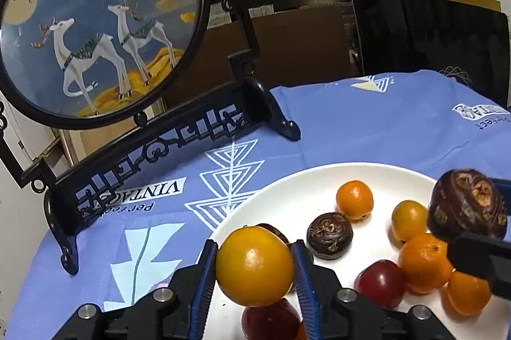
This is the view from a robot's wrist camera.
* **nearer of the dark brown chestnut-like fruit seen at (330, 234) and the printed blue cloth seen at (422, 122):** the dark brown chestnut-like fruit
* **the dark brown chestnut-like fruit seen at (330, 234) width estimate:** 39 mm
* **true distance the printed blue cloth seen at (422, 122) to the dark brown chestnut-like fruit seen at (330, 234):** 271 mm
